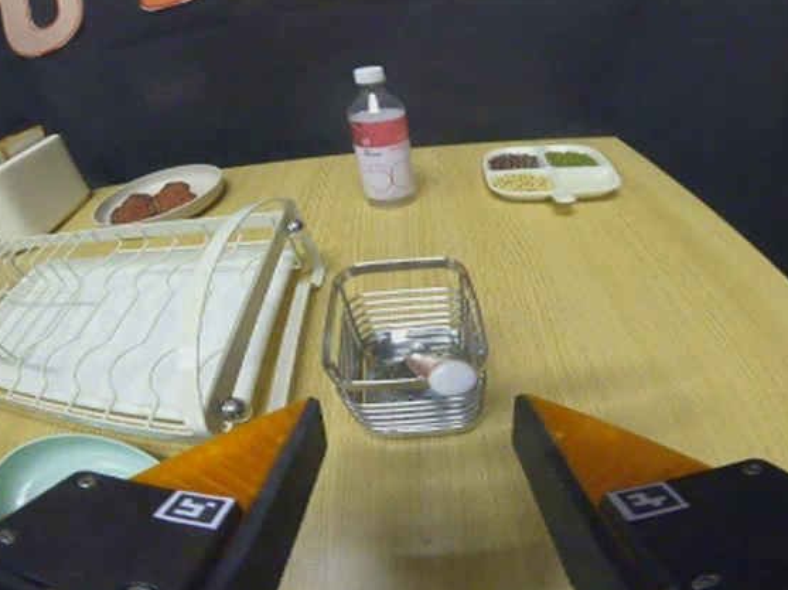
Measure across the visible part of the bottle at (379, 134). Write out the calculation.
True size ≈ 16.4 cm
Edges: (369, 67), (391, 204)
Size in the image = √((391 - 369)² + (204 - 67)²) = 139 px
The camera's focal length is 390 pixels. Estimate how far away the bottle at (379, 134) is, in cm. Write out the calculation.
Depth = focal length × true size / size in the image = 390 × 16.4 / 139 = 46.0 cm
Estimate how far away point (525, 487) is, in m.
0.192
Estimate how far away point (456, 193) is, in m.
0.485
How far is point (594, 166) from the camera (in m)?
0.469
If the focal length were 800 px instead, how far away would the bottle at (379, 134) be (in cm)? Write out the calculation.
Depth = focal length × true size / size in the image = 800 × 16.4 / 139 = 94.4 cm
